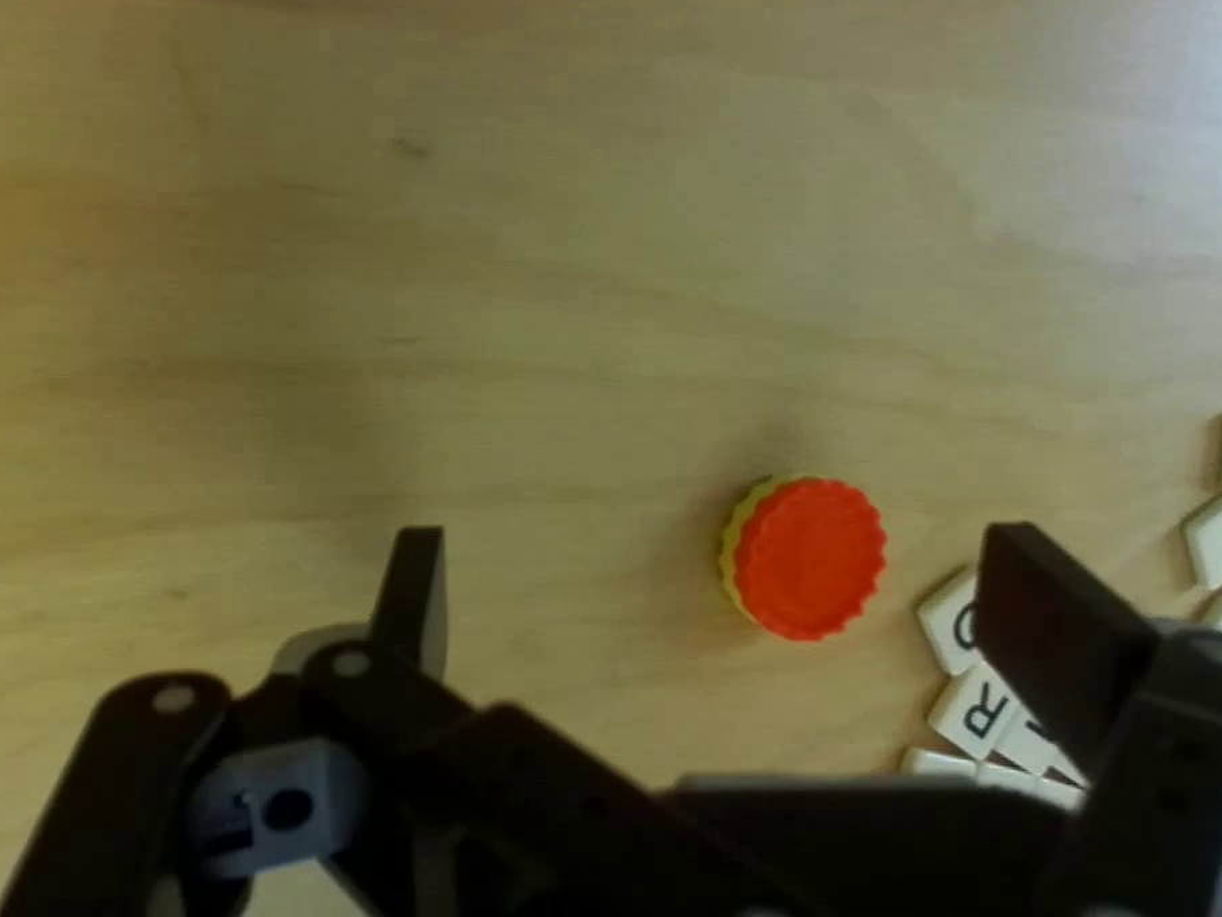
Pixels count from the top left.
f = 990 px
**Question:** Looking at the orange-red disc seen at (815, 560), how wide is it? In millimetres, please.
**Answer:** 34 mm

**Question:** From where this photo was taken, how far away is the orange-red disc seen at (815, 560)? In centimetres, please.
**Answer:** 19.0 cm

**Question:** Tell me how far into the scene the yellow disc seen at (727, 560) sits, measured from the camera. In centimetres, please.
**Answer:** 19.1 cm

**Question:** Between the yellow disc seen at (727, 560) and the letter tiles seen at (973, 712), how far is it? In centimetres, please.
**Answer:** 7.8 cm

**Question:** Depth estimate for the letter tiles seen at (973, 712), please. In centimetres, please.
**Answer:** 22.2 cm

